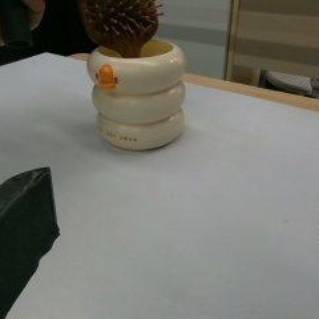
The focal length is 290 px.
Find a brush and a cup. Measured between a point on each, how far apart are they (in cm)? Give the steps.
Brush: at (121, 23), depth ≈ 28.6 cm
Cup: at (137, 106), depth ≈ 28.4 cm
Difference in the image plane ≈ 8.5 cm
Depth difference = 28.6 − 28.4 = 0.2 cm
Distance = √(difference in the image plane² + depth difference²) = √(8.5² + 0.2²) = 8.5 cm
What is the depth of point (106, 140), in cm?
31.9
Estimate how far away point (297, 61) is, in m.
1.33
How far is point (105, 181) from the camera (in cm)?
27.8
